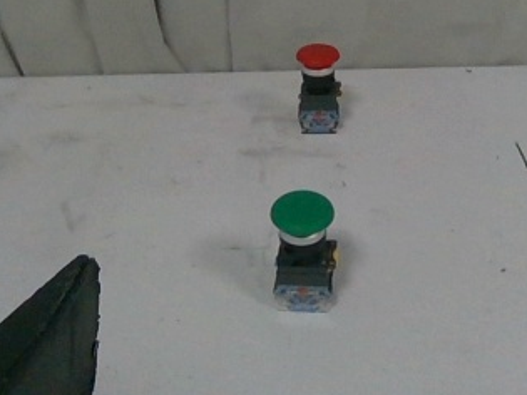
Prompt: Considering only width, is the green button located at (300,213) narrow enough to pass between fingers opened to 0.02 meters? (Y/N)
Response: N

Prompt: The green button located at (300,213) stays put while the red-capped button located at (315,57) is moved to it. Is that move closer to the camera or farther from the camera?
Response: closer

Prompt: To get to the green button located at (300,213), what vertical direction in the photo does the red-capped button located at (315,57) need to move in?
Response: down

